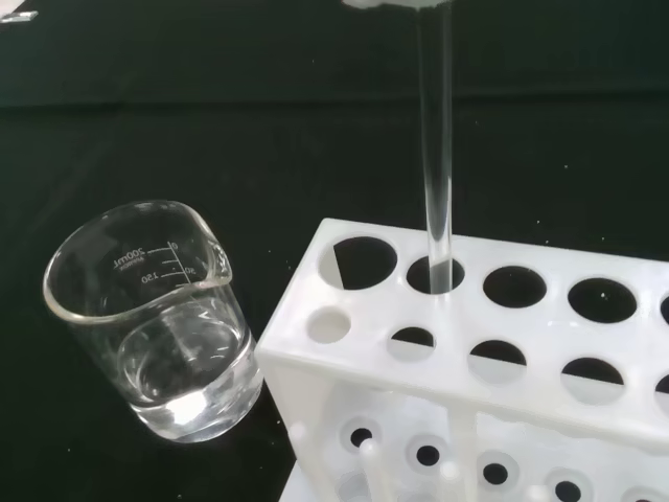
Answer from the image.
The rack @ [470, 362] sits 8 inches from the camera.
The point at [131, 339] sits 10 inches from the camera.
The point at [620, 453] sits 11 inches from the camera.
